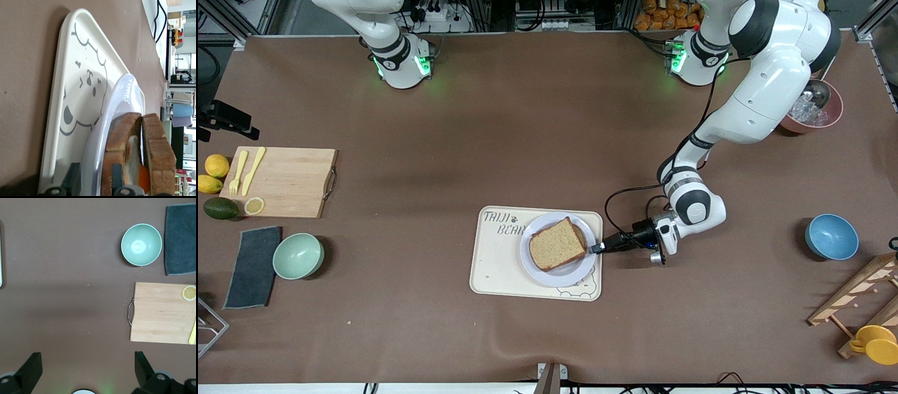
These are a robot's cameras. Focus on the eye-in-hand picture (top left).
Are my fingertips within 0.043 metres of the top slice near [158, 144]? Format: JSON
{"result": false}

